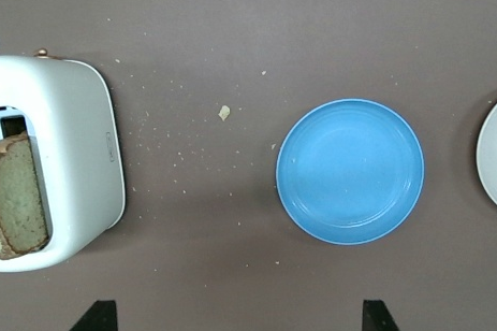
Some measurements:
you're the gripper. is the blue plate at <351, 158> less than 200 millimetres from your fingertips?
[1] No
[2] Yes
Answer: 1
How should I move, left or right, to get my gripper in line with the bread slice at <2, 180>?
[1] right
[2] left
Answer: 2
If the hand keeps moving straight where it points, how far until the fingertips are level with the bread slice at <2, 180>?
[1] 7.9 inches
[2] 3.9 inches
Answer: 1
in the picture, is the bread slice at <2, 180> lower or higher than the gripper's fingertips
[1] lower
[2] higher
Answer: 2
